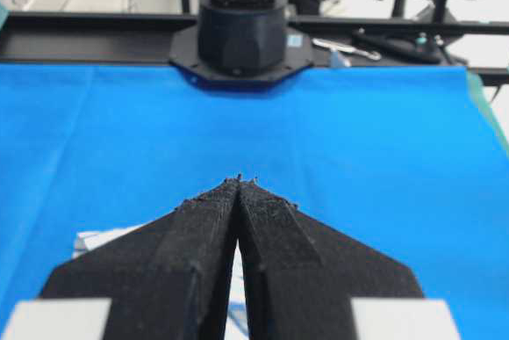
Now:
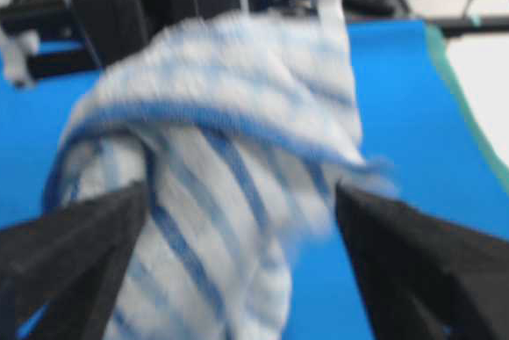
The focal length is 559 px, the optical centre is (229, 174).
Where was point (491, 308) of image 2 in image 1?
on the gripper
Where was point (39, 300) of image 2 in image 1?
on the gripper
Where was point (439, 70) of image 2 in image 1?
[477, 106]
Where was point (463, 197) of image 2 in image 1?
[494, 196]
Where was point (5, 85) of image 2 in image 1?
[112, 93]
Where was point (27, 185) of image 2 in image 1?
[129, 162]
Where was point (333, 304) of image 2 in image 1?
hidden
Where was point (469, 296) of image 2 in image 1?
on the gripper
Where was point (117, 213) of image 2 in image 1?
on the gripper
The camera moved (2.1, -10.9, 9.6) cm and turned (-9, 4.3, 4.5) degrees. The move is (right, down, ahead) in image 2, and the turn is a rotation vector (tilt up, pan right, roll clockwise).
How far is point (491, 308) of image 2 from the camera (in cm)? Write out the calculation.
Same point in image 1: it moves with the camera, so can't triangulate
Depth ≈ 8.7 cm
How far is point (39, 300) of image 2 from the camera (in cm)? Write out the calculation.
Same point in image 1: it moves with the camera, so can't triangulate
Depth ≈ 10.0 cm
